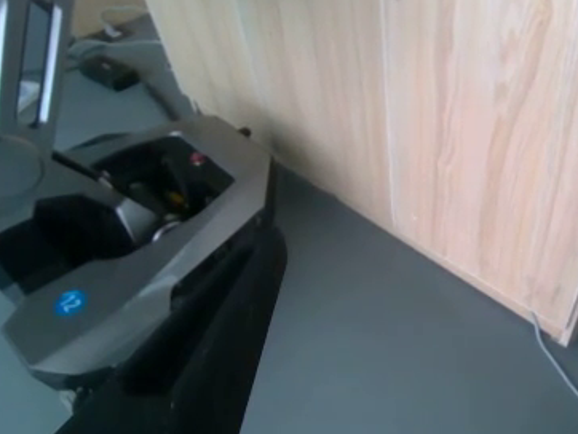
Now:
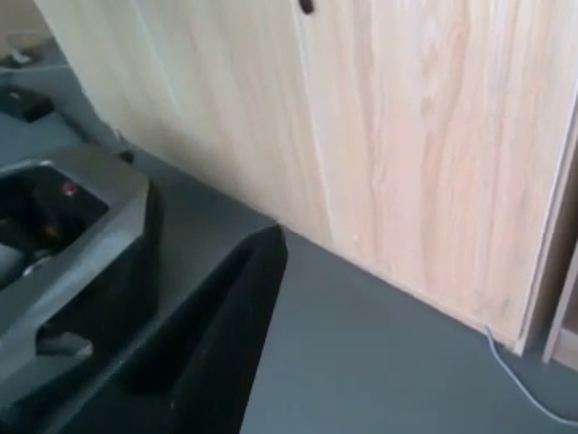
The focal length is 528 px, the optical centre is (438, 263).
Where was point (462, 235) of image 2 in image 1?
[520, 220]
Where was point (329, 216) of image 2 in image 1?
[391, 195]
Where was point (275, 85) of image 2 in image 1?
[354, 64]
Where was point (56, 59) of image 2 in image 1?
[146, 35]
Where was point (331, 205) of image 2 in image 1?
[394, 184]
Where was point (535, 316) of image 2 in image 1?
out of view
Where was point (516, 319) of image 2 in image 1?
[565, 309]
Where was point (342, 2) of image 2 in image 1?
out of view
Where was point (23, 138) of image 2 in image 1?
[112, 105]
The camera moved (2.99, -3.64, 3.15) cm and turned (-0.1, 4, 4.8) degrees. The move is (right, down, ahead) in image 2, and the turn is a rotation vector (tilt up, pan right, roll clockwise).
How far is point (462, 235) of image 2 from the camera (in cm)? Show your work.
In image 1: (520, 220)
Lens distortion: small
Without the rotation = (520, 220) rotated by (0.1, -4, -4.8) degrees = (479, 214)
Disparity in y = 214 - 235 = -21 px
Pixels from centre = 214 - 263 = -49 px
Depth = (focal length * move down - pixels from centre * move ahead) / disparity = (528 * (-3.64) - (-49) * 3.15) / (-21) = (-1921.92 - (-154.35)) / (-21) = -1767.57 / (-21) = 84.2 cm
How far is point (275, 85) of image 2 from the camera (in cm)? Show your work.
In image 1: (354, 64)
Lens distortion: small
Without the rotation = (354, 64) rotated by (0.1, -4, -4.8) degrees = (299, 69)
Disparity in x = 299 - 275 = 24 px
Pixels from centre = 299 - 438 = -139 px
Depth = (focal length * move right - pixels from centre * move ahead) / disparity = (528 * 2.99 - (-139) * 3.15) / 24 = (1578.72 - (-437.85)) / 24 = 2016.57 / 24 = 84.0 cm
